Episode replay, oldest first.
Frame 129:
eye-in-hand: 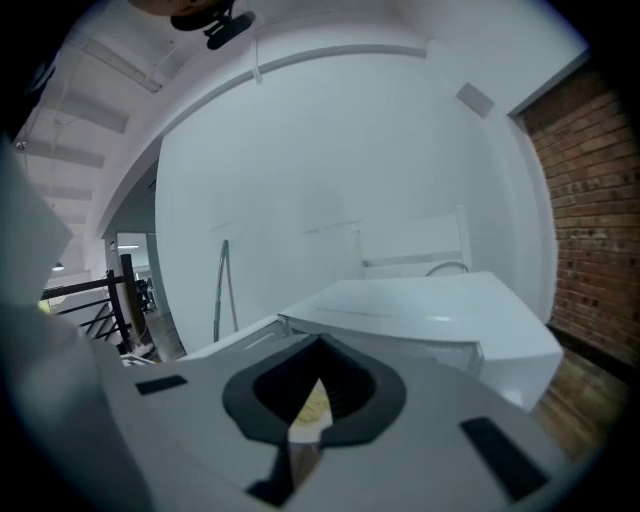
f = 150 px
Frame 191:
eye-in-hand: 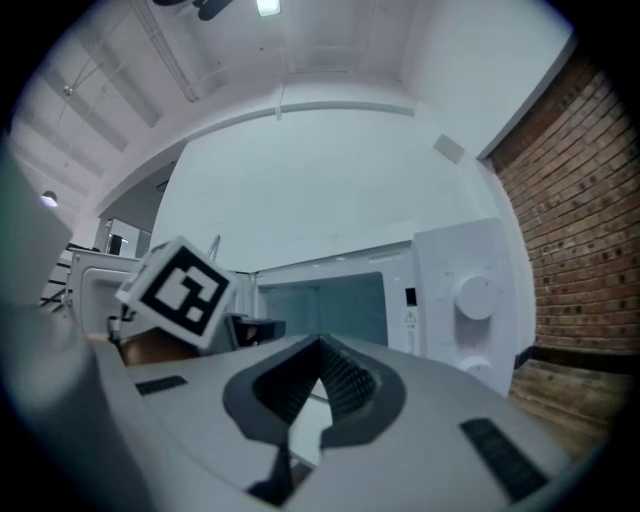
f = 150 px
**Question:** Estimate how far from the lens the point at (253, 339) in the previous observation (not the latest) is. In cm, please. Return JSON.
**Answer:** {"answer_cm": 25.2}

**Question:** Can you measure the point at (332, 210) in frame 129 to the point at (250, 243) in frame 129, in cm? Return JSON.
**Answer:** {"answer_cm": 42.0}

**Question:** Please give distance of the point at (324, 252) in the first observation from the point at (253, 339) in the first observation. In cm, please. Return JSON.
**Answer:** {"answer_cm": 45.7}

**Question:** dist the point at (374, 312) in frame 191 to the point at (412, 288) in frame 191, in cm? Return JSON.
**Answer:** {"answer_cm": 29.5}

